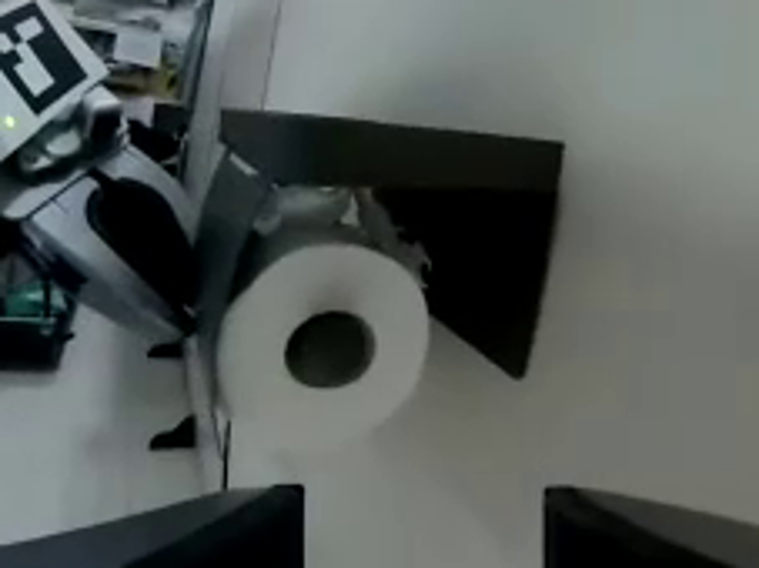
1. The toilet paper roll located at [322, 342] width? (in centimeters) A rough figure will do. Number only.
8
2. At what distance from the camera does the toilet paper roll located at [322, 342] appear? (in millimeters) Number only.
204
